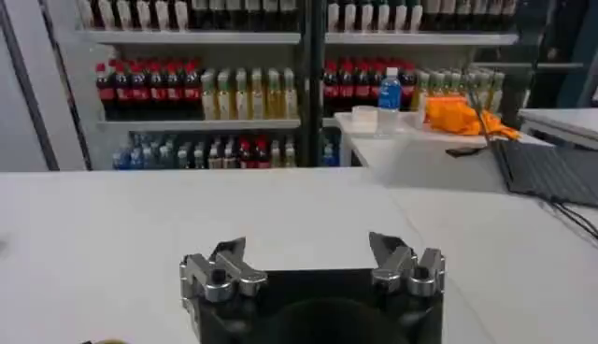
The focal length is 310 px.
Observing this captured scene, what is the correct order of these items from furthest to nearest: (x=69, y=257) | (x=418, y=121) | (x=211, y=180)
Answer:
(x=418, y=121) > (x=211, y=180) > (x=69, y=257)

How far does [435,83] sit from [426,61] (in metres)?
0.264

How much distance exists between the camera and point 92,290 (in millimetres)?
373

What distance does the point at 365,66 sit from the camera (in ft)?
4.626

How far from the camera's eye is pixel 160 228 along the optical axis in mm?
495

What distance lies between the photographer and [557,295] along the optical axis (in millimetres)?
371

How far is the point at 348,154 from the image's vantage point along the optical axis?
128.4 cm

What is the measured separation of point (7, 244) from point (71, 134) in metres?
1.834

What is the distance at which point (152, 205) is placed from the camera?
0.565 m

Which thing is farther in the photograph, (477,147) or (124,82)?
(124,82)

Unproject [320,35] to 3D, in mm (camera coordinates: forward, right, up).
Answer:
(1187, 70, 546)

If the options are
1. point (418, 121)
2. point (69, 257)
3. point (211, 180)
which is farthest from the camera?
point (418, 121)

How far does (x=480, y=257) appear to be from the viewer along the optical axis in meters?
0.435

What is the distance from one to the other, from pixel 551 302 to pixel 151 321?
457 millimetres

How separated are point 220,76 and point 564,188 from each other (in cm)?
123.8

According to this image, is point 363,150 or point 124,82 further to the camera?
point 124,82

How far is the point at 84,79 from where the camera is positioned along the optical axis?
1.266 m

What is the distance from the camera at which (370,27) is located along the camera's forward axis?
1343mm

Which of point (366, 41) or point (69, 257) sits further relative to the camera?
point (366, 41)

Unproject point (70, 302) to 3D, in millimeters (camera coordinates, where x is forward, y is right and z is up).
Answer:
(355, -269, -144)

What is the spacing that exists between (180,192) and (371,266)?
399mm

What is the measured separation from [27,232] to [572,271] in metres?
0.798

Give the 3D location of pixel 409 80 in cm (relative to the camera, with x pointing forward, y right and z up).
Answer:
(141.2, 49.0, 44.4)
